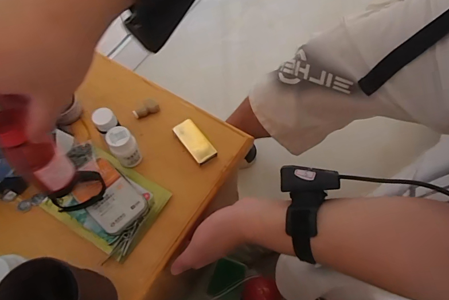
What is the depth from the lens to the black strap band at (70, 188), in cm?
42.4
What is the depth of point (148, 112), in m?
0.503
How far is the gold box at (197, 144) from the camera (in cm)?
48.6
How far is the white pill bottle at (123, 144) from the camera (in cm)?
45.4
